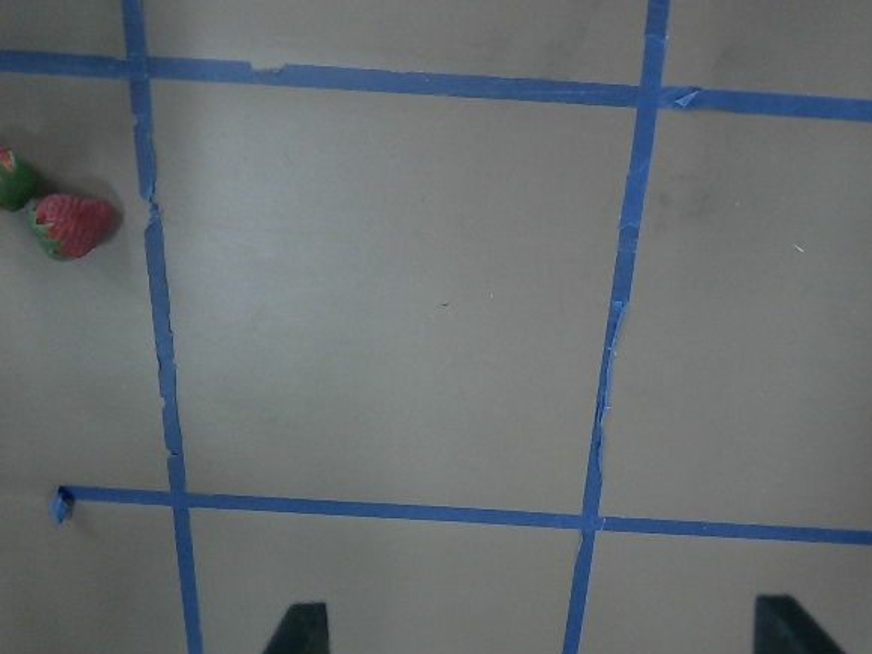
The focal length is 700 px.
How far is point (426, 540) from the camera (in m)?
0.424
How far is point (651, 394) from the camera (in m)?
0.389
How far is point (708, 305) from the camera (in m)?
0.371
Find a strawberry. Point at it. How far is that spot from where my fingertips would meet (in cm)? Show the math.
Where the fingertips would meet: pixel (537, 615), depth ~ 16.0 cm
Strawberry: pixel (71, 225), depth ~ 33.8 cm
Ahead = object depth - fingertip depth = 33.8 - 16.0 = 17.8 cm
Right of the fingertips ~ -21.2 cm
Down from the fingertips ~ -12.5 cm
Straight-line distance = sqrt(ahead**2 + right**2 + down**2) = sqrt(17.8**2 + (-21.2)**2 + (-12.5)**2) = 30.4 cm
